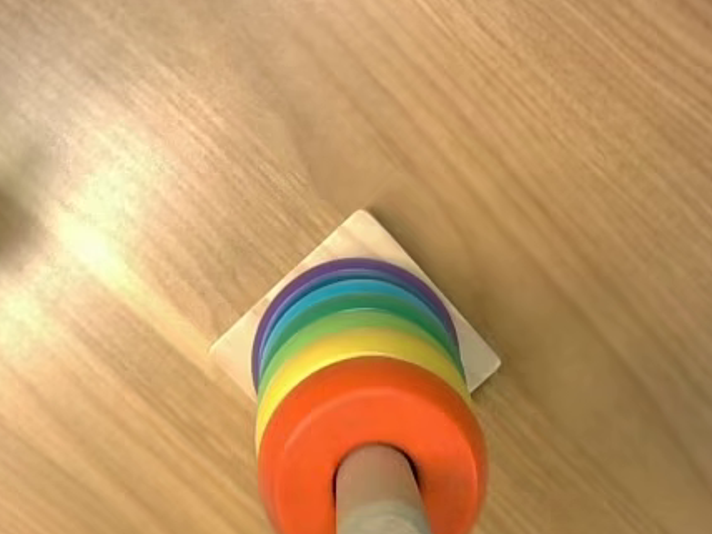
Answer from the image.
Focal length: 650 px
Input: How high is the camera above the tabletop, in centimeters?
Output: 27.1 centimeters
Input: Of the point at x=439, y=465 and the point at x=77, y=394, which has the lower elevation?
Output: The point at x=77, y=394
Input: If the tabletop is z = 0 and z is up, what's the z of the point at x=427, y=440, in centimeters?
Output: 15.7 centimeters
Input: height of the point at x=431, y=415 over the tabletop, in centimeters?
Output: 15.8 centimeters
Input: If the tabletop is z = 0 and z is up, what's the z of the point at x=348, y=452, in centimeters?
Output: 15.8 centimeters
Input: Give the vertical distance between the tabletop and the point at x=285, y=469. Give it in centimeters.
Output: 15.8 centimeters
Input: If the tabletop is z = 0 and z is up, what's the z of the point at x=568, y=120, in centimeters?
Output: 0.0 centimeters
